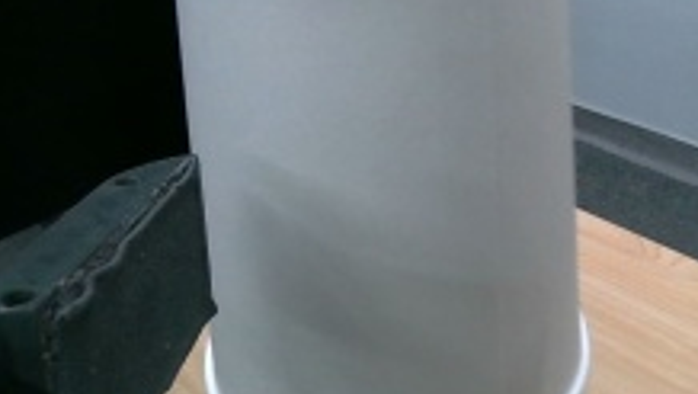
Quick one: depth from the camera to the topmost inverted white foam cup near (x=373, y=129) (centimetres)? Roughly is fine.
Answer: About 11 cm
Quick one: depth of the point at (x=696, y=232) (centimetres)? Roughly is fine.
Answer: About 146 cm
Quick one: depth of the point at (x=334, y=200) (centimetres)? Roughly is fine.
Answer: About 11 cm
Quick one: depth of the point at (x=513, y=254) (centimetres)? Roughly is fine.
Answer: About 12 cm
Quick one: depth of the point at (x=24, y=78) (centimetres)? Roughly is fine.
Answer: About 117 cm
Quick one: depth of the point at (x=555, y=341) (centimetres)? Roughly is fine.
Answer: About 14 cm
